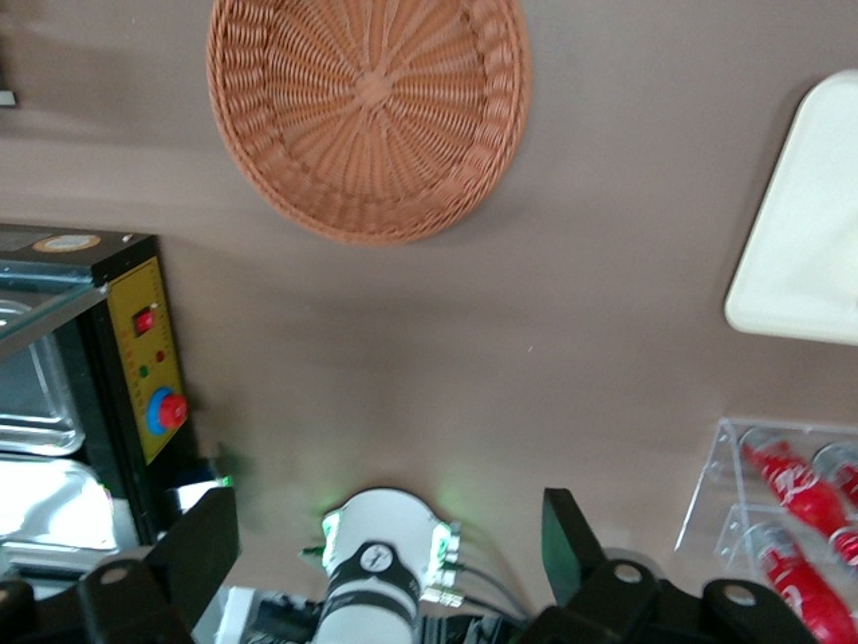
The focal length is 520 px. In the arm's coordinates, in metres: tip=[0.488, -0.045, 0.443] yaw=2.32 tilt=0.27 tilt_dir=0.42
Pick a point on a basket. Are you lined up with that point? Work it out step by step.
Basket: at (373, 114)
Spot straight below the gripper: (451, 223)
Gap right in the image ≈ -0.081 m
Gap up in the image ≈ 0.100 m
Image right, in the arm's axes = (cos(yaw), sin(yaw)) = (cos(2.32), sin(2.32)) = (-0.681, 0.732)
Image up, in the arm's axes = (-sin(yaw), cos(yaw)) = (-0.732, -0.681)
Move = gap right × image right + gap up × image up = -0.081 × (-0.681, 0.732) + 0.100 × (-0.732, -0.681) = (-0.018, -0.127) m
Goal = tip + move = (0.488, -0.045) + (-0.018, -0.127) = (0.470, -0.172) m
Distance to move = √((-0.018)² + (-0.127)²) = 0.128 m
Lined up (within 0.02 m)? 0.128 ≥ 0.02, so no
